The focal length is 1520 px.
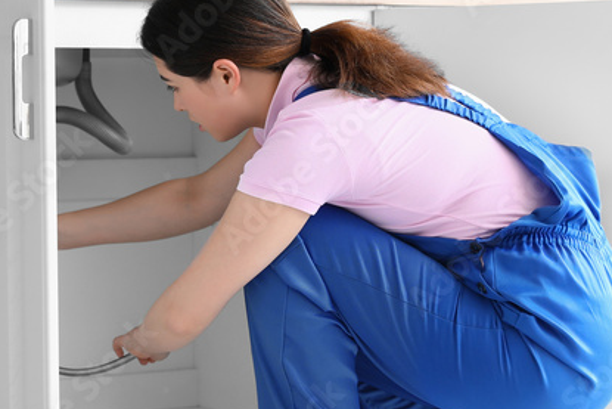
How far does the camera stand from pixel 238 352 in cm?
269

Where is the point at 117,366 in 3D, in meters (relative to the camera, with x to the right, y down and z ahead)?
(-0.33, 0.29, 2.67)

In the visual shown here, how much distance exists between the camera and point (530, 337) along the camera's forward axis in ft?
6.37

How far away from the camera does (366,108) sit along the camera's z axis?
1.88 metres

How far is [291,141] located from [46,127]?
318 mm

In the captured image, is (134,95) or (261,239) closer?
(261,239)

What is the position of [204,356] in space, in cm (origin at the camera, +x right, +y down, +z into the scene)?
(-19, 28, 277)

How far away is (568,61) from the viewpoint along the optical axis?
7.50 feet

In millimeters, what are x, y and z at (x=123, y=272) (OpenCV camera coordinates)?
(-325, 121, 2685)

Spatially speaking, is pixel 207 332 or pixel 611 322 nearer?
pixel 611 322

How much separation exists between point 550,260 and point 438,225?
0.15m

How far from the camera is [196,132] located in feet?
9.04

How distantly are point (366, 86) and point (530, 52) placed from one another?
512mm

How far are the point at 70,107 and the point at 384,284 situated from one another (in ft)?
2.08

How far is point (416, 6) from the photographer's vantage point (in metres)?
2.45

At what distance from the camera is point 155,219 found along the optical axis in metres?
2.17

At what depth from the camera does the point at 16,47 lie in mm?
1666

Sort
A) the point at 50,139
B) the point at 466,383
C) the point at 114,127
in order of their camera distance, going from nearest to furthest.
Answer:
the point at 50,139 < the point at 466,383 < the point at 114,127

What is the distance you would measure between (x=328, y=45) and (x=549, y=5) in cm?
50

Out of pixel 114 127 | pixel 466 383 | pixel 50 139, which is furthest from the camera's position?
pixel 114 127

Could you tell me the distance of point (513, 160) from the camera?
2.00 m

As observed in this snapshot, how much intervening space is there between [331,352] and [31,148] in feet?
1.70

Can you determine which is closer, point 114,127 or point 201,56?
point 201,56
